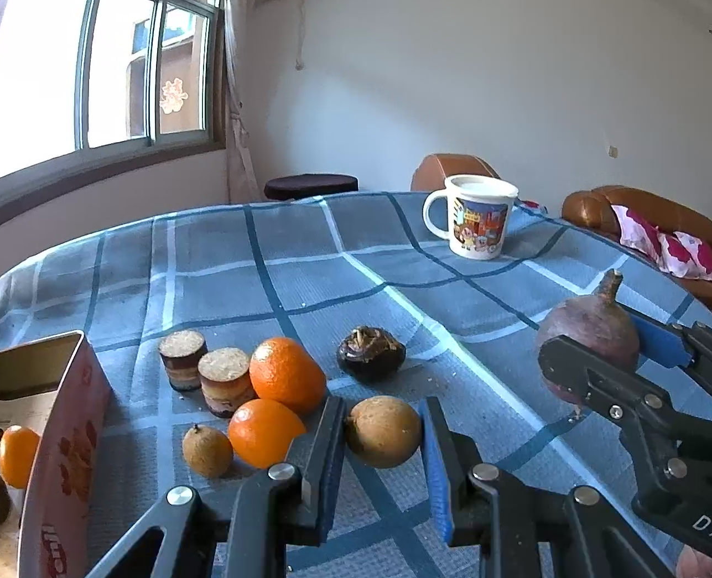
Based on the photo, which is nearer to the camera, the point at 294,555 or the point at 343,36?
the point at 294,555

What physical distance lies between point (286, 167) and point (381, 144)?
0.751m

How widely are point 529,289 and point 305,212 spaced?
0.296 metres

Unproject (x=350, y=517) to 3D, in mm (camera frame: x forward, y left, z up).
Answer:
(131, 4, -104)

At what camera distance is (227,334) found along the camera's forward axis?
0.864ft

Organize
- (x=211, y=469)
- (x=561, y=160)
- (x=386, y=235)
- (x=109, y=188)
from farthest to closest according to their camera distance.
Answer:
(x=561, y=160) → (x=109, y=188) → (x=386, y=235) → (x=211, y=469)

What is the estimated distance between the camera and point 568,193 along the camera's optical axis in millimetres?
2293

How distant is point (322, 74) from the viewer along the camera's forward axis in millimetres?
2177

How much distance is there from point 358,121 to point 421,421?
8.407 ft

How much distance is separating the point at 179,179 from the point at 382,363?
1.970 metres

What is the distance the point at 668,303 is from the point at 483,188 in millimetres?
282

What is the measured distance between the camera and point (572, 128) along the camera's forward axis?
2.055 meters

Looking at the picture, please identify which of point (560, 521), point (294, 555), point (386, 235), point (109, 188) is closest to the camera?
point (560, 521)

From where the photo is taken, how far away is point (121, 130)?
50.48 inches

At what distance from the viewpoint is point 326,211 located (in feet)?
1.478

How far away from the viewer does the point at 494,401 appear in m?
0.195

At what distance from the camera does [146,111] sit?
1.411 meters

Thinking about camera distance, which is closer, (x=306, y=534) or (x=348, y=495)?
(x=306, y=534)

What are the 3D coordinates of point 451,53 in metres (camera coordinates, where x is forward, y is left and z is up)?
(1.978, -0.652, 1.737)

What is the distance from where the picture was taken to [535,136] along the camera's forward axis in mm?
2152

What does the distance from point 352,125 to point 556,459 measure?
2561 mm

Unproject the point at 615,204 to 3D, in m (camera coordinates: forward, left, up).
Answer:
(1.876, -1.842, 0.660)
